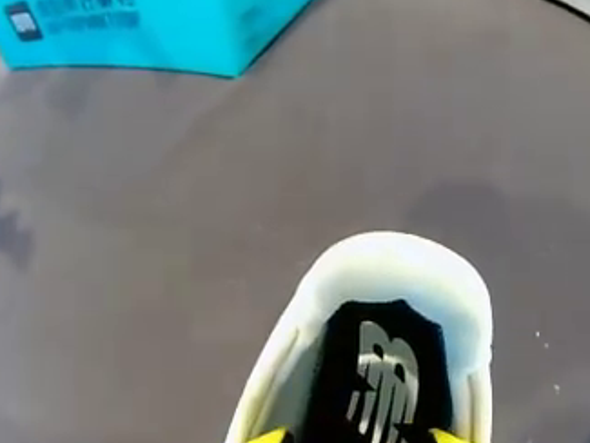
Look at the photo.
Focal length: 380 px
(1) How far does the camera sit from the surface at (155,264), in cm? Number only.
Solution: 21.2
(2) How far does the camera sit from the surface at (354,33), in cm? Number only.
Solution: 30.4
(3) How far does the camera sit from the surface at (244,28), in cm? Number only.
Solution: 25.5
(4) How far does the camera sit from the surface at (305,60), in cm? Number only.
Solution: 28.7
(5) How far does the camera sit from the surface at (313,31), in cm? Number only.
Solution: 30.9
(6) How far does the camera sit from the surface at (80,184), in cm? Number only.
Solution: 25.0
